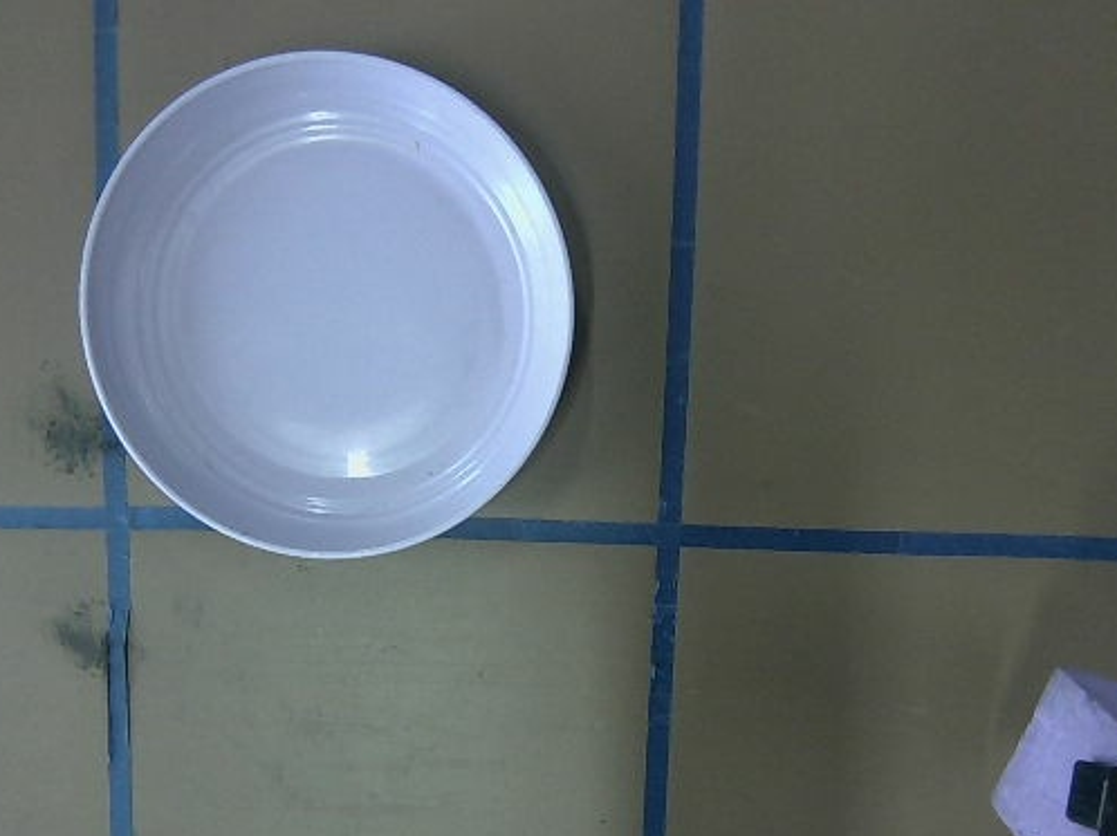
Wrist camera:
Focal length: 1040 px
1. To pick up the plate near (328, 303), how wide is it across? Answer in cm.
About 19.8 centimeters
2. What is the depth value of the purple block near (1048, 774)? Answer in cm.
About 37.9 centimeters
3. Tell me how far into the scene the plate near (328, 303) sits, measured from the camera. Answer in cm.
About 43.3 centimeters
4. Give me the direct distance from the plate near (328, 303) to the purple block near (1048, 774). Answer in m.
About 0.335 meters
